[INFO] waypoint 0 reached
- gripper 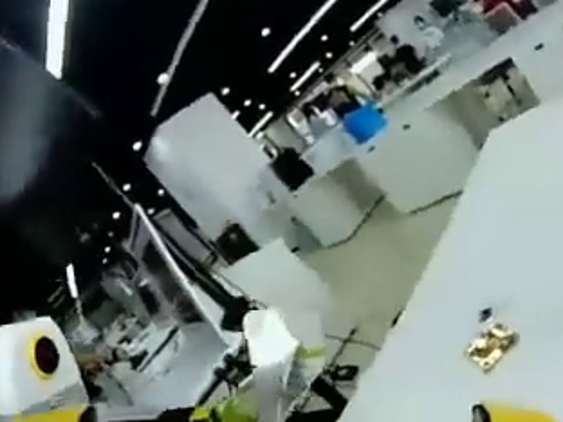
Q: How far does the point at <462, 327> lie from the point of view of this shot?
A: Approximately 1.5ft.
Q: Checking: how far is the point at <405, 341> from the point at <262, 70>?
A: Approximately 17.3ft.
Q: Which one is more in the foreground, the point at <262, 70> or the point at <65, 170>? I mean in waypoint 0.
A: The point at <65, 170>.
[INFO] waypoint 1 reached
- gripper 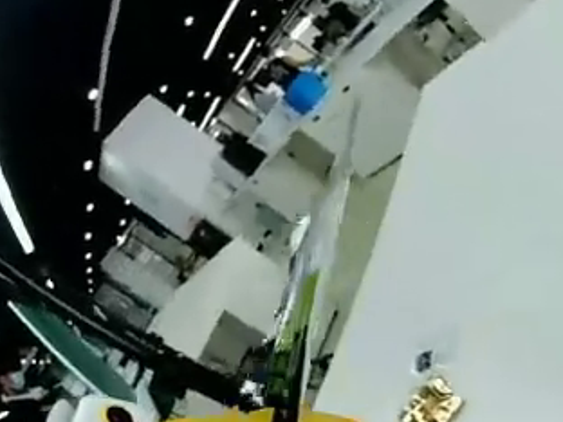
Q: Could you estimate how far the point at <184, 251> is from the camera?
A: Approximately 16.0ft.
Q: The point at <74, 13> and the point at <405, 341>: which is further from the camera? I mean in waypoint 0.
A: The point at <74, 13>.
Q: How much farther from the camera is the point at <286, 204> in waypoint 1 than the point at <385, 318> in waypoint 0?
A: 5.9ft.
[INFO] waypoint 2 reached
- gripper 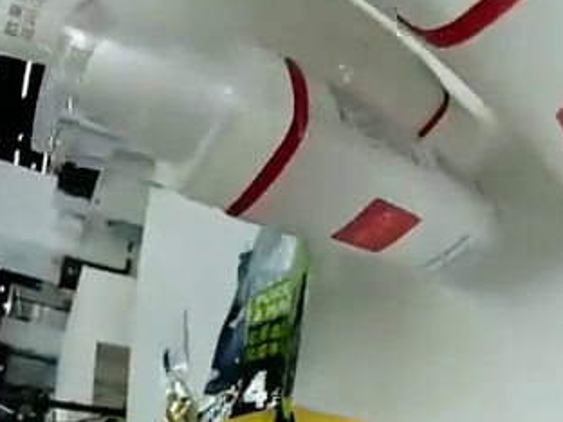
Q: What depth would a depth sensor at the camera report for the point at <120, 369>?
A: Approximately 5.8ft.
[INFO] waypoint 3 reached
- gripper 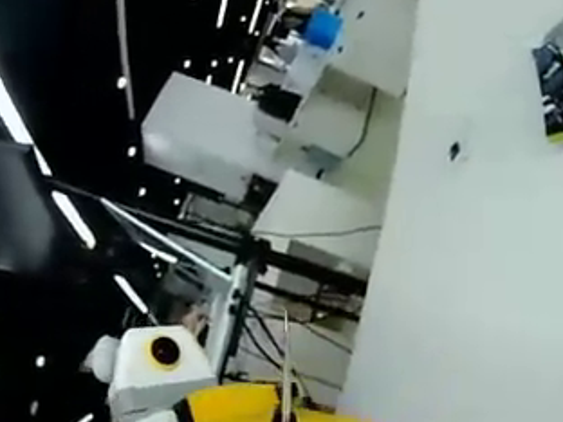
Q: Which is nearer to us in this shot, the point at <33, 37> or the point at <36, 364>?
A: The point at <33, 37>.
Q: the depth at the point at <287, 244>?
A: Approximately 6.8ft.
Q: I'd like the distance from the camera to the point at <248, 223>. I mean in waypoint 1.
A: Approximately 15.2ft.
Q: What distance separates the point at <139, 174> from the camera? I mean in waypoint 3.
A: Approximately 17.9ft.
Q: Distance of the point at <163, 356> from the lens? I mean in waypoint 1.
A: Approximately 2.0ft.
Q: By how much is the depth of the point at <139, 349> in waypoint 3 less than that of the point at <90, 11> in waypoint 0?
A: 6.8ft.
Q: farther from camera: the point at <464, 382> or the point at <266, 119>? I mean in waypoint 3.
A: The point at <266, 119>.
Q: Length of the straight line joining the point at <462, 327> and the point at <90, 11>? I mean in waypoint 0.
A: Approximately 9.8ft.
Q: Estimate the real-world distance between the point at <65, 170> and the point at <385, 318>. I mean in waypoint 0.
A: Approximately 6.5ft.
